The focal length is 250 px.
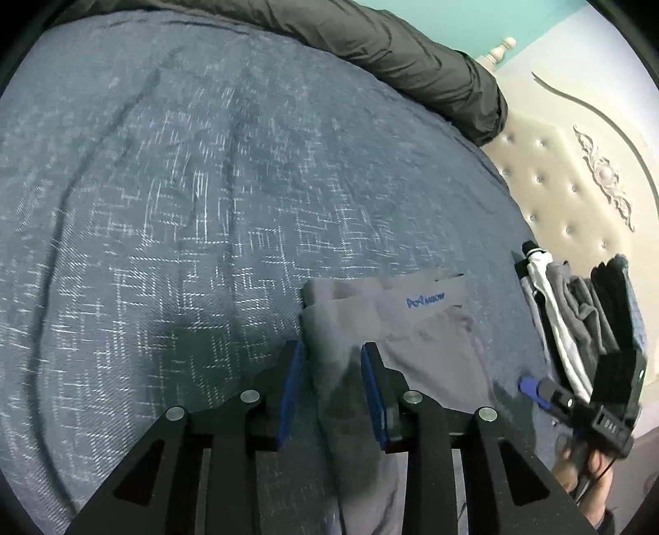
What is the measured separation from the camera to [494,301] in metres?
0.31

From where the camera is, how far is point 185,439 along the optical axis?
55mm

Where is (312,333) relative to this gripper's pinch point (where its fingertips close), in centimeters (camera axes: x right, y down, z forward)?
(-0.9, -0.6, 0.4)

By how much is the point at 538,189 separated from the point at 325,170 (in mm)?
802

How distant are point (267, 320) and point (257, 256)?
38mm

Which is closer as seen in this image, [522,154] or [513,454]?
[513,454]

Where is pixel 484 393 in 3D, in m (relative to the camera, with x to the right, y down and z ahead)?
(0.148, 0.109, 0.193)

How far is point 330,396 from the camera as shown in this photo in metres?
0.12

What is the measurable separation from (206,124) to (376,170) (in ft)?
0.62

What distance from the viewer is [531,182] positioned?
59.7 centimetres

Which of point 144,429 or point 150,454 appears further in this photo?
point 144,429

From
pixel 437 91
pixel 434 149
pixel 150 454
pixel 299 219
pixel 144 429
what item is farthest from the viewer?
pixel 437 91

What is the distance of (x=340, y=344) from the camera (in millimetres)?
134

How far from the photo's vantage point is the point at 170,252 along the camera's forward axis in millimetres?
112

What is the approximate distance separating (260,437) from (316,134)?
266 mm

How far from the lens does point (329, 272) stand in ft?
0.55

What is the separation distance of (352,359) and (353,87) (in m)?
0.50

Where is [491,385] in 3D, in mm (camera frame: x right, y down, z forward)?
(181, 118, 223)

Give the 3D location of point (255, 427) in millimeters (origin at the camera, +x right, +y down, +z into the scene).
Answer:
(-23, 45, 66)

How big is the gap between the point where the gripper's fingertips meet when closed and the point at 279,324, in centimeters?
2.9

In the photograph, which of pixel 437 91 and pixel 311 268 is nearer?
pixel 311 268

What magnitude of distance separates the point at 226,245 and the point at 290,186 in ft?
0.25

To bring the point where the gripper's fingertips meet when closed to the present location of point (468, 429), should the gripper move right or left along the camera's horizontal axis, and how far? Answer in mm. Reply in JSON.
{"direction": "right", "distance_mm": 46}

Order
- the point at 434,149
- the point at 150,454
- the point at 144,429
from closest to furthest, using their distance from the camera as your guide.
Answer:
the point at 150,454 < the point at 144,429 < the point at 434,149

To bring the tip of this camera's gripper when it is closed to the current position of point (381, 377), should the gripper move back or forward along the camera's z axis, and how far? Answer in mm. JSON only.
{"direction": "back", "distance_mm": 39}

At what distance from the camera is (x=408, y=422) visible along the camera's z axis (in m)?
0.07

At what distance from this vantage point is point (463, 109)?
599 millimetres
